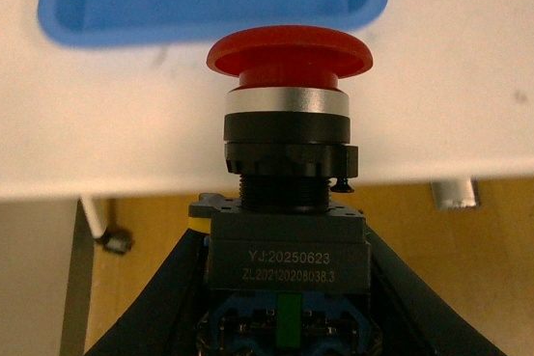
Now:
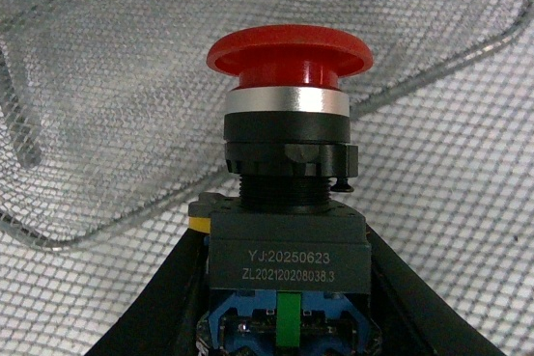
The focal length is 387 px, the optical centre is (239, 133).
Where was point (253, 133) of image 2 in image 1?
moved
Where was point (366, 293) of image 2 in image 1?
on the gripper
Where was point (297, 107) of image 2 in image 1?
moved
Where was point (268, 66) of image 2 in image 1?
moved
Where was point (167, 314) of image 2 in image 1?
on the gripper
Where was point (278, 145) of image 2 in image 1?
moved
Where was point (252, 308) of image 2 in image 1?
moved
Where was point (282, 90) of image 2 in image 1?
moved
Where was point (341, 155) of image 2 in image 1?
on the gripper
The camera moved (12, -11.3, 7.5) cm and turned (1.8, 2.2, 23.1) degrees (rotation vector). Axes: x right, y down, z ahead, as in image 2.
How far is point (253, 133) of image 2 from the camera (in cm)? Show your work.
In image 1: it moved, so can't triangulate
Depth by eye ≈ 8.0 cm
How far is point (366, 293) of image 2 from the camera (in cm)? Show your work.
In image 1: it moves with the camera, so can't triangulate
Depth by eye ≈ 7.3 cm
